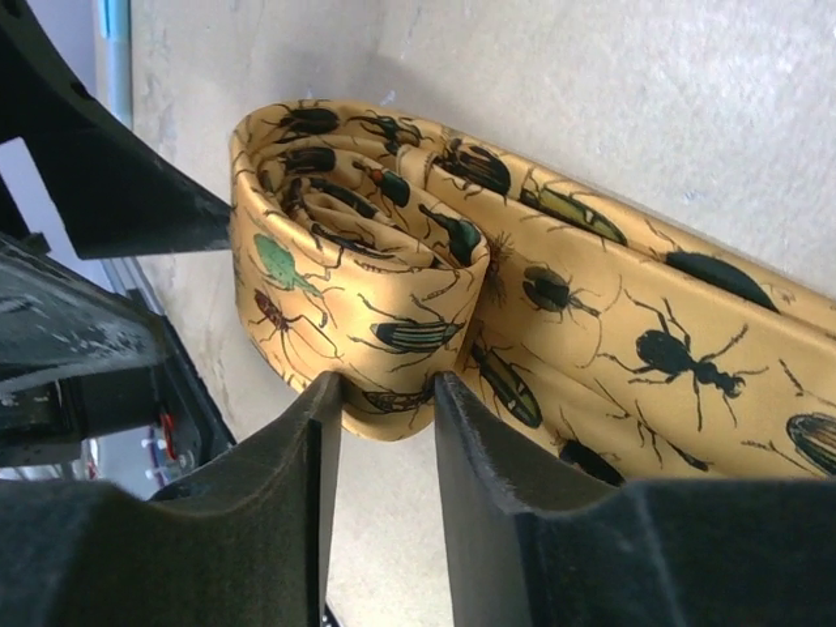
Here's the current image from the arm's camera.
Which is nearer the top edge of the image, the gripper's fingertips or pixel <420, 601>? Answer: The gripper's fingertips
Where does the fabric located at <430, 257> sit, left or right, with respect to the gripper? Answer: Right
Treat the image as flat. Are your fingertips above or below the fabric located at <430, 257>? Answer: Below
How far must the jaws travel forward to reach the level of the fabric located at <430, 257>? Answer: 1.2 cm
